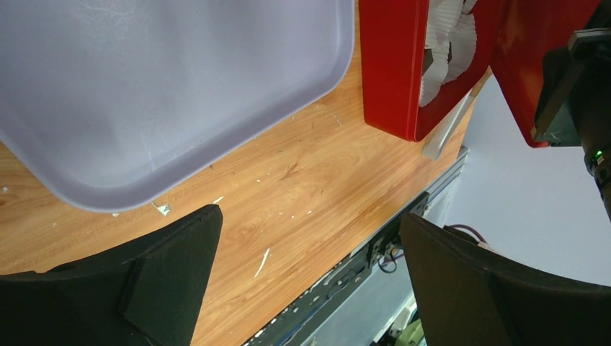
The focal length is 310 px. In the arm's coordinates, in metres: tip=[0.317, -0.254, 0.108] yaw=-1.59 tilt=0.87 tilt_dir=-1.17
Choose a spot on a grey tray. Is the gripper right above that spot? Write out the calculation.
Grey tray: pixel (145, 82)
Where the gripper would land: (211, 154)
Gap right in the picture ≈ -0.027 m
Gap up in the picture ≈ 0.050 m
Picture right, in the arm's axes = (cos(yaw), sin(yaw)) = (cos(-1.59), sin(-1.59)) = (-0.019, -1.000)
Picture up, in the arm's axes = (-sin(yaw), cos(yaw)) = (1.000, -0.019)
Move = gap right · picture right + gap up · picture up = -0.027 · (-0.019, -1.000) + 0.050 · (1.000, -0.019) = (0.051, 0.026) m
Goal = tip + move = (0.317, -0.254) + (0.051, 0.026) = (0.368, -0.228) m
Length of the move = √(0.051² + 0.026²) = 0.057 m
Lined up (within 0.02 m)? 0.057 ≥ 0.02, so no
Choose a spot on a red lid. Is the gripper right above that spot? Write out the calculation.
Red lid: pixel (524, 28)
Where the gripper would land: (211, 154)
Gap right in the picture ≈ 0.345 m
Gap up in the picture ≈ 0.059 m
Picture right, in the arm's axes = (cos(yaw), sin(yaw)) = (cos(-1.59), sin(-1.59)) = (-0.019, -1.000)
Picture up, in the arm's axes = (-sin(yaw), cos(yaw)) = (1.000, -0.019)
Move = gap right · picture right + gap up · picture up = 0.345 · (-0.019, -1.000) + 0.059 · (1.000, -0.019) = (0.052, -0.346) m
Goal = tip + move = (0.317, -0.254) + (0.052, -0.346) = (0.369, -0.600) m
Length of the move = √(0.052² + (-0.346)²) = 0.350 m
Lined up (within 0.02 m)? 0.350 ≥ 0.02, so no
